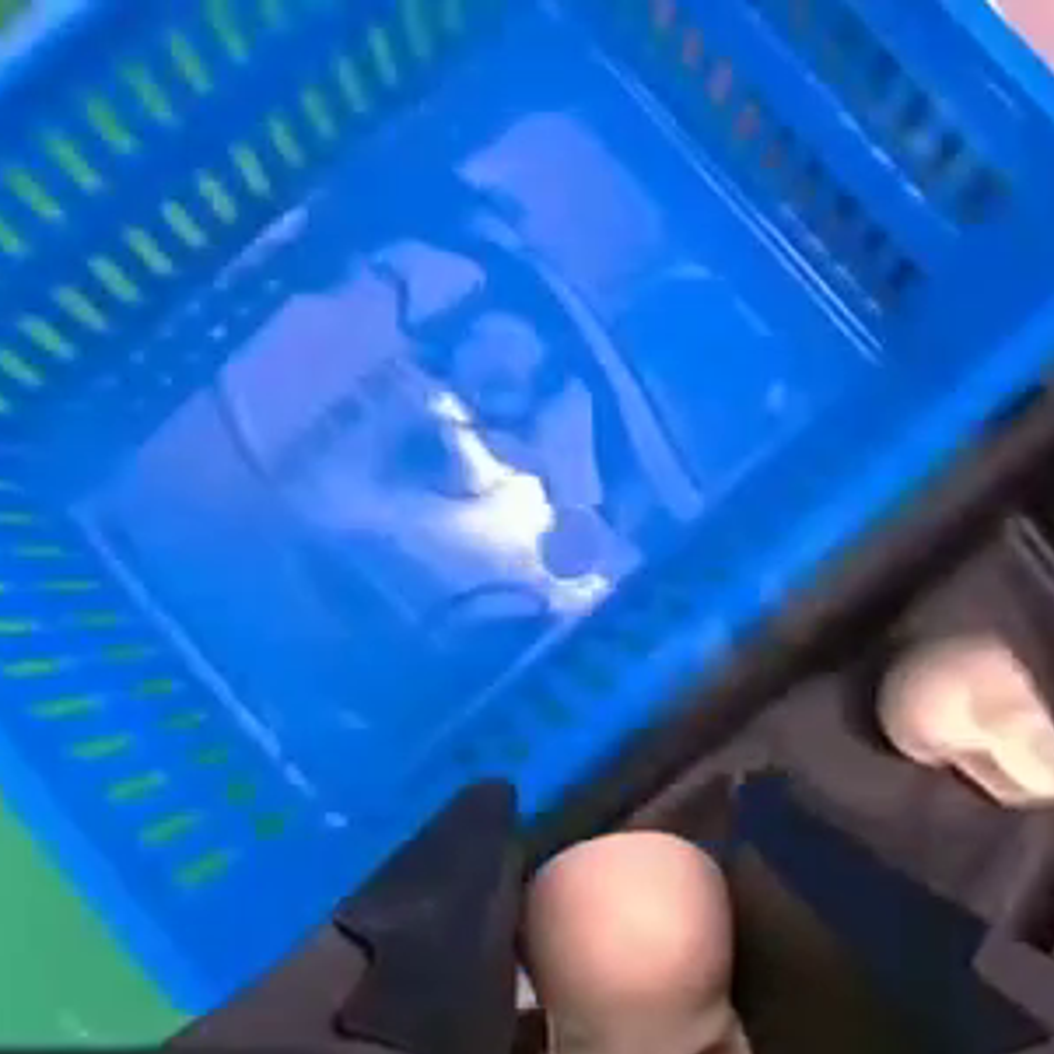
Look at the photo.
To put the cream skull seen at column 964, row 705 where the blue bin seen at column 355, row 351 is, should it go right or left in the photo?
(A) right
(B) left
B
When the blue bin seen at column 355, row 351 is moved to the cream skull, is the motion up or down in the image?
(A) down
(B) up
A
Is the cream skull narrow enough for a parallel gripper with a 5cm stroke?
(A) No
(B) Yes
B
